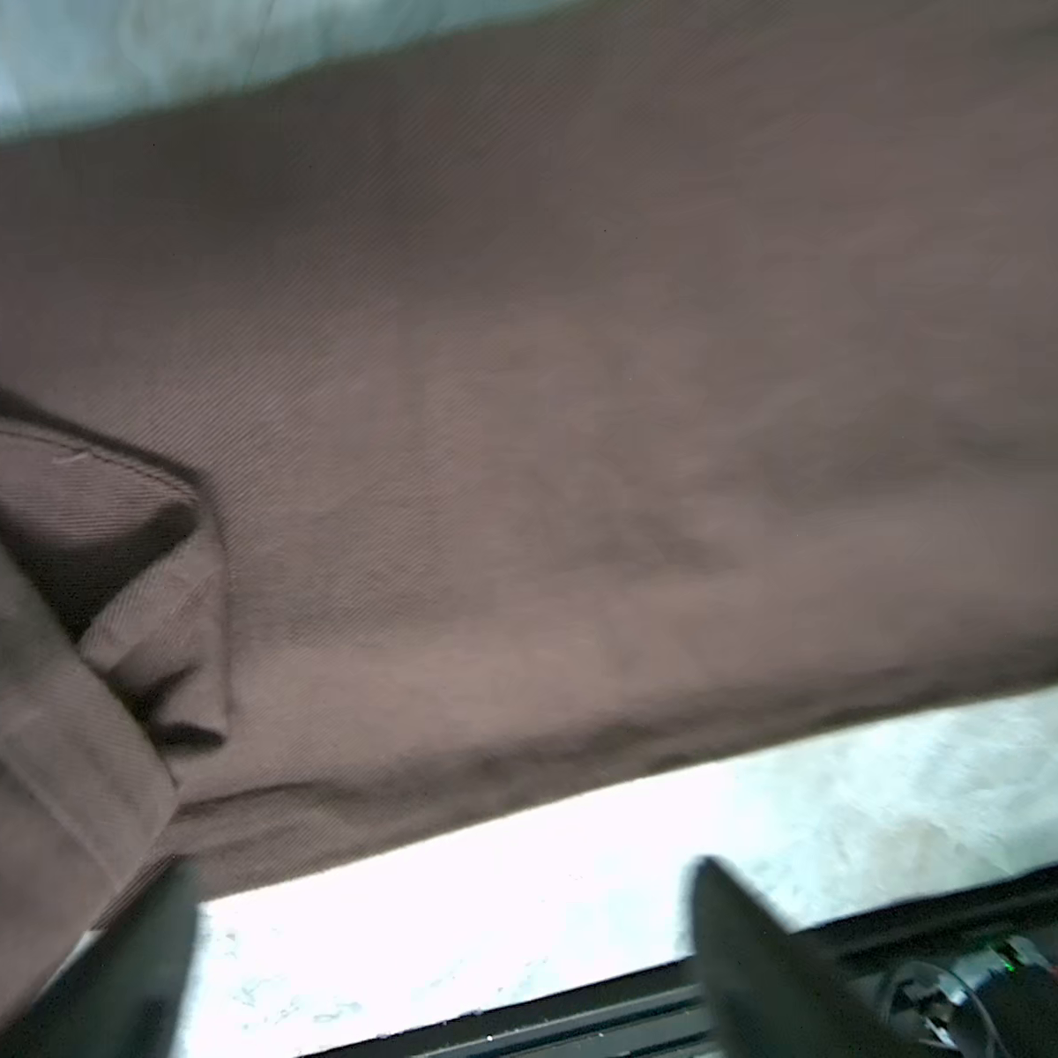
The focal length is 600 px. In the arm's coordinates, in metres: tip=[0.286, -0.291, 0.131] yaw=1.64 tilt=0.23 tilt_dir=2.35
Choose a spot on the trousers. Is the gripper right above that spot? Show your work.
Trousers: pixel (522, 413)
Going straight down, the gripper lands at: (376, 600)
Gap right in the image ≈ 0.046 m
Gap up in the image ≈ 0.056 m
Image right, in the arm's axes = (cos(yaw), sin(yaw)) = (cos(1.64), sin(1.64)) = (-0.069, 0.998)
Image up, in the arm's axes = (-sin(yaw), cos(yaw)) = (-0.998, -0.069)
Move = gap right * image right + gap up * image up = 0.046 * (-0.069, 0.998) + 0.056 * (-0.998, -0.069) = (-0.059, 0.042) m
New position = tip + move = (0.286, -0.291) + (-0.059, 0.042) = (0.227, -0.249) m
Distance to move = sqrt((-0.059)^2 + 0.042^2) = 0.072 m
Lined up (within 0.02 m)? 0.072 >= 0.02, so no
